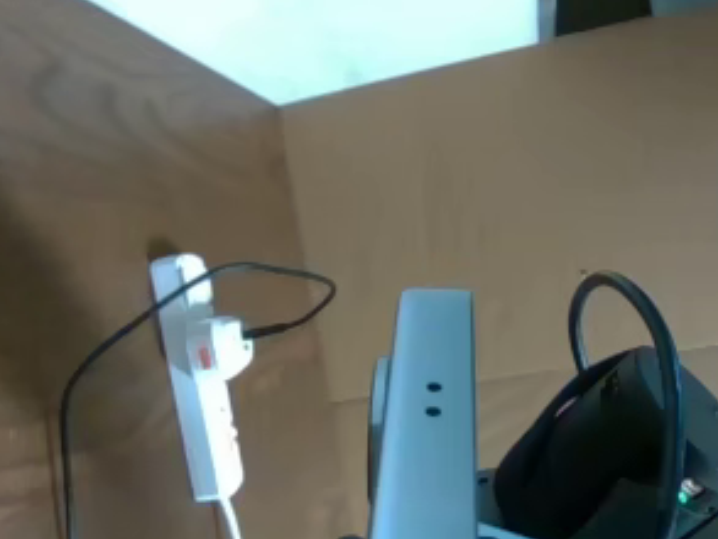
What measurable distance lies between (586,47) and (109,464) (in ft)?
2.507

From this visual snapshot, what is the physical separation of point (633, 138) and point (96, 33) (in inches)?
25.27

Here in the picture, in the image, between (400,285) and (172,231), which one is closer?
(172,231)

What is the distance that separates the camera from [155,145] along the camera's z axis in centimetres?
72.5

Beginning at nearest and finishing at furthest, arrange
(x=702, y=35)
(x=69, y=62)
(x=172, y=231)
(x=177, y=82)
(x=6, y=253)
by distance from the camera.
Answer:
1. (x=6, y=253)
2. (x=69, y=62)
3. (x=172, y=231)
4. (x=177, y=82)
5. (x=702, y=35)

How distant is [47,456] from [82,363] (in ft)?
0.244

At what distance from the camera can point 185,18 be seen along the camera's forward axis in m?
0.734

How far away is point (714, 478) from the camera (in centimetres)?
23.4

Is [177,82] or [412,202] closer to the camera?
[177,82]

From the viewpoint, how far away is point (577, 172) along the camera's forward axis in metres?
1.003

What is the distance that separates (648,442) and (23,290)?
40.1 cm

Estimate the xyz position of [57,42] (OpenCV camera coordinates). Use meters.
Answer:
(-0.218, -0.164, 0.600)

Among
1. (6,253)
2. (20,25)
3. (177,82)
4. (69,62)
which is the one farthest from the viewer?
(177,82)

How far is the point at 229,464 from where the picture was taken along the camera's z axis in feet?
2.250

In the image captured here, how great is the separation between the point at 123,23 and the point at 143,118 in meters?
0.083

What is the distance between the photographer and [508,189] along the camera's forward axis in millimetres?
1028

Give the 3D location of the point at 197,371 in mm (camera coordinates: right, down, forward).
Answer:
(-130, 83, 651)

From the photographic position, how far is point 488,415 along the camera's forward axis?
1027 millimetres

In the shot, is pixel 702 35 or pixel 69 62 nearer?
pixel 69 62

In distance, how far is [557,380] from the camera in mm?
1005

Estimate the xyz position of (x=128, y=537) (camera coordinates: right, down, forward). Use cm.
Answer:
(-16.2, 19.0, 56.4)

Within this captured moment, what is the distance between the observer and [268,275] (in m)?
0.947

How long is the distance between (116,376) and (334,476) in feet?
1.697
